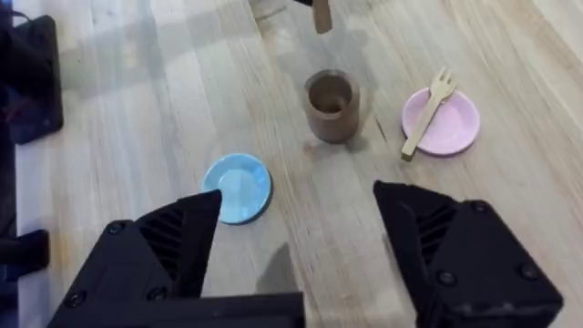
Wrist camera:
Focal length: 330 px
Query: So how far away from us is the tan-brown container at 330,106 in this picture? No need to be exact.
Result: 38 centimeters
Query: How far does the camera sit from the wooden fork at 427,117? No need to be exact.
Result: 35 centimeters
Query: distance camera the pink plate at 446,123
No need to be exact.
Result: 36 centimeters
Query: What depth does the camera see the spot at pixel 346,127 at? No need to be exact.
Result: 35 centimeters
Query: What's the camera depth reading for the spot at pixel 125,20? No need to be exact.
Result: 49 centimeters
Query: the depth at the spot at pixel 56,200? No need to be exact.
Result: 41 centimeters
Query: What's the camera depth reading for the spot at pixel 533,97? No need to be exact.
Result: 36 centimeters
